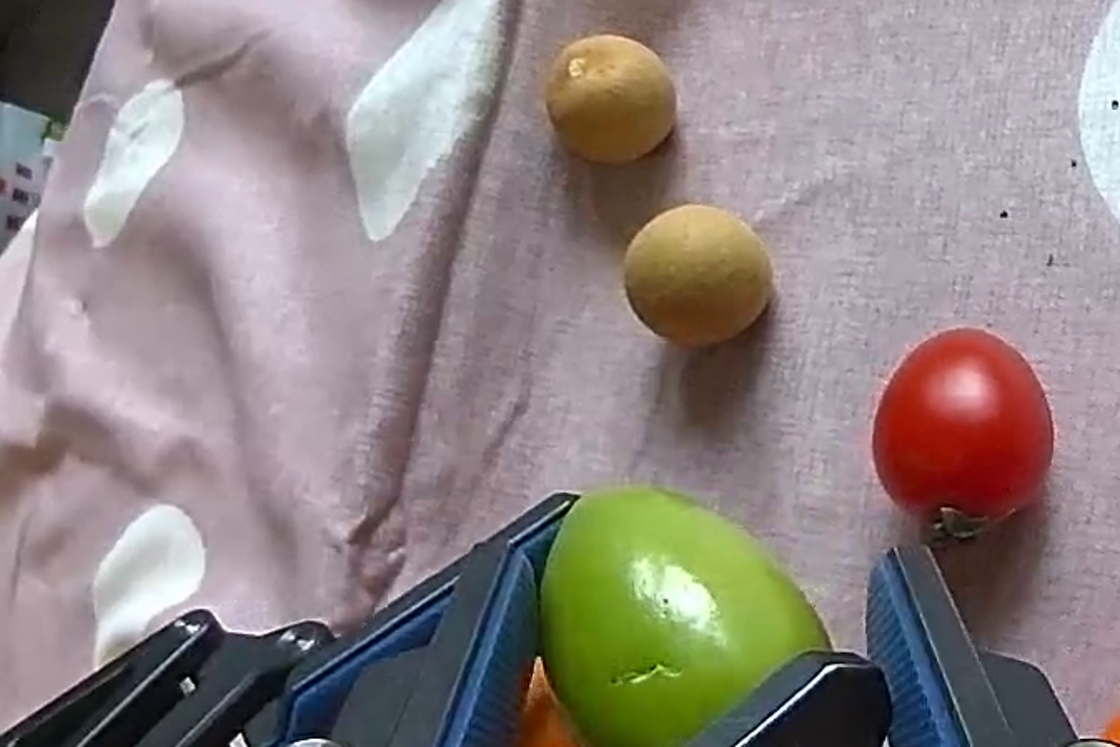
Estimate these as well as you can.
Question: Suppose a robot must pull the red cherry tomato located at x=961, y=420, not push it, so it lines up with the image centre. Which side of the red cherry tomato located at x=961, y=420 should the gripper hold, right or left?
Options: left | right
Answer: left

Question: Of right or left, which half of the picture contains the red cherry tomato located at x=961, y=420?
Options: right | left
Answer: right

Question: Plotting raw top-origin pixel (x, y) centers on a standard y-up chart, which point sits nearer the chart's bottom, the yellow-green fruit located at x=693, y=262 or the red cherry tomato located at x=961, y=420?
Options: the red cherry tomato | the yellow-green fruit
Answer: the yellow-green fruit

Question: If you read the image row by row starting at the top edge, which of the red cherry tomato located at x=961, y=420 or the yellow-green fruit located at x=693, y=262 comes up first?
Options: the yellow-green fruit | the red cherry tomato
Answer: the yellow-green fruit

